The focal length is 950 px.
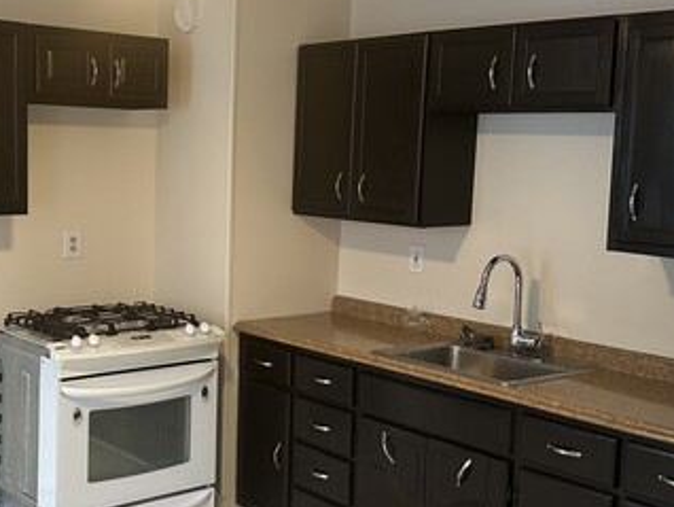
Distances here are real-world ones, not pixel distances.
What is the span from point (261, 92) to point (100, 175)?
32.9 inches

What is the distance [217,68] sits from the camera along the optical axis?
13.3 feet

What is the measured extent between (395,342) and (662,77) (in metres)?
1.45

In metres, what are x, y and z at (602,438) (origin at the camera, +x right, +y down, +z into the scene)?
(0.78, 0.55, 2.99)

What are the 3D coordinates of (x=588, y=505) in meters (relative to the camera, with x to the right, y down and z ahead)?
(0.75, 0.77, 3.03)

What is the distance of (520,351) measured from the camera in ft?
12.3

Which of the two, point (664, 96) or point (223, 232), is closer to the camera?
point (664, 96)

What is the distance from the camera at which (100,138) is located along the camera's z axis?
13.9ft

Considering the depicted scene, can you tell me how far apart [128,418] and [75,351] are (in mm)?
388

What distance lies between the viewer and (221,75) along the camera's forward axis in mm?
4047

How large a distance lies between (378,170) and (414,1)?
0.80 metres

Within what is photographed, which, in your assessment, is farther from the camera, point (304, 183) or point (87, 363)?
point (304, 183)

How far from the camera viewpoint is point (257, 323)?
4.16 metres

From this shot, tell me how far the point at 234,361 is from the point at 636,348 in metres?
1.64

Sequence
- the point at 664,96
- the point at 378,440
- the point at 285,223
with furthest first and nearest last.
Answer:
the point at 285,223 → the point at 378,440 → the point at 664,96

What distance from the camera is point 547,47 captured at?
3.41 meters

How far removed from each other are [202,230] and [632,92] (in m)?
1.89

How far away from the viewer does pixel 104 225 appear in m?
4.29

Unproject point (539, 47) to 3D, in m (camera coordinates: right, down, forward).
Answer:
(0.69, -0.72, 3.43)

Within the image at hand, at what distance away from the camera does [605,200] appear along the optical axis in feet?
11.8

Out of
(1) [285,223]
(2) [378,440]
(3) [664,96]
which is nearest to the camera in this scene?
(3) [664,96]

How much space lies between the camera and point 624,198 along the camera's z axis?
10.4ft
